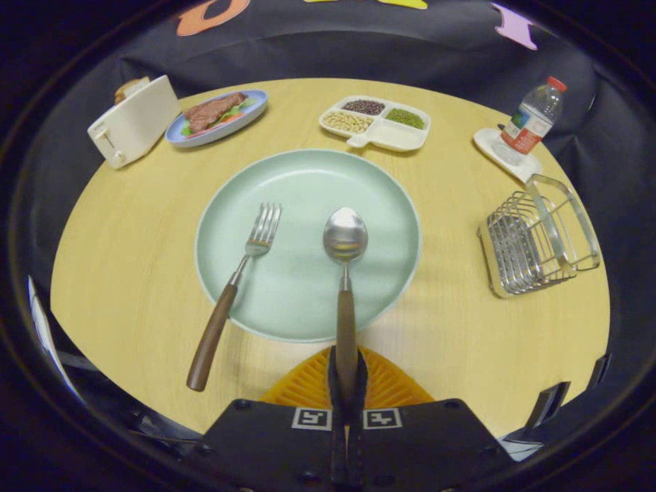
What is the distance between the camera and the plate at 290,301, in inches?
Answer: about 7.3 in
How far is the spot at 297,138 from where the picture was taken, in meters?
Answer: about 0.299 m
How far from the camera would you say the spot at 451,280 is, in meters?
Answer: about 0.194 m
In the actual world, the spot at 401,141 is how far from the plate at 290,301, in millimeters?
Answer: about 272 mm
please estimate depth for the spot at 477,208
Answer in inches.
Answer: about 9.2 in
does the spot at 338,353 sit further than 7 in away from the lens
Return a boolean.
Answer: false
